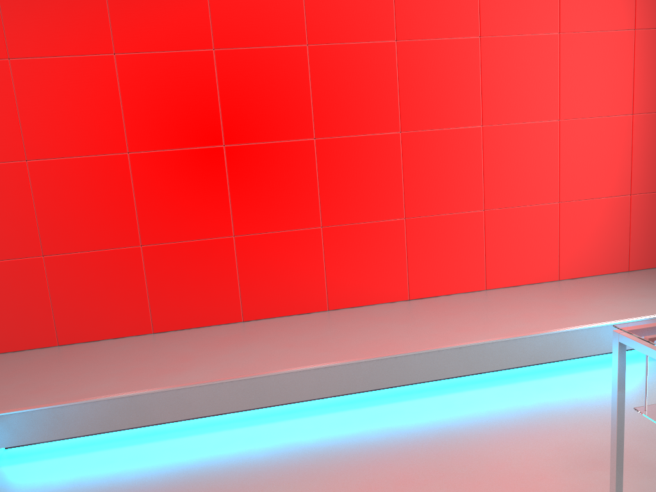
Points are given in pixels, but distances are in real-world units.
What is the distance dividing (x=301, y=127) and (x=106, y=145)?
103 centimetres

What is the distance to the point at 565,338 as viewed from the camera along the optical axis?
9.06 feet

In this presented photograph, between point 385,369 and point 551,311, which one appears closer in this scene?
point 385,369

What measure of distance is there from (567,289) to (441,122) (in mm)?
1256

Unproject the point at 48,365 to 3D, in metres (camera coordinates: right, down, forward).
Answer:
(-1.38, 0.59, 2.81)

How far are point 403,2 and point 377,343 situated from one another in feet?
6.11

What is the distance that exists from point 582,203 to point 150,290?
2.65m

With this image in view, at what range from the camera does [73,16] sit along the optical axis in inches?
111

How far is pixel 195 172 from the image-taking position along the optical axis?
3.07 meters

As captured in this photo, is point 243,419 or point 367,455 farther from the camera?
point 243,419

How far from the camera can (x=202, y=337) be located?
3.05 meters

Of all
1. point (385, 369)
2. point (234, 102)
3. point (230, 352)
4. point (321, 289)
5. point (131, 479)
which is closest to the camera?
point (131, 479)

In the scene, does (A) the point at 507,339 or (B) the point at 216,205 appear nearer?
(A) the point at 507,339

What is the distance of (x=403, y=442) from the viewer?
234 cm

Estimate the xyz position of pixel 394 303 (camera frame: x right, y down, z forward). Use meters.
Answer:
(0.40, 0.35, 3.39)

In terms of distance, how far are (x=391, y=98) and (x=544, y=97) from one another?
0.95 metres

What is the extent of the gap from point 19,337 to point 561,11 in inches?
140

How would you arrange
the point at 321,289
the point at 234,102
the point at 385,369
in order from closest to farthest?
the point at 385,369
the point at 234,102
the point at 321,289

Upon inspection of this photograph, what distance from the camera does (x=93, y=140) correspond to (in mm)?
2944

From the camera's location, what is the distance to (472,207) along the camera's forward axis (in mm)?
3413

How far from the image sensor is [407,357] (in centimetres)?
262

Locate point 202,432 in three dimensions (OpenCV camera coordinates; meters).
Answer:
(-0.56, 0.83, 2.55)

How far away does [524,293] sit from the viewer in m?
3.41
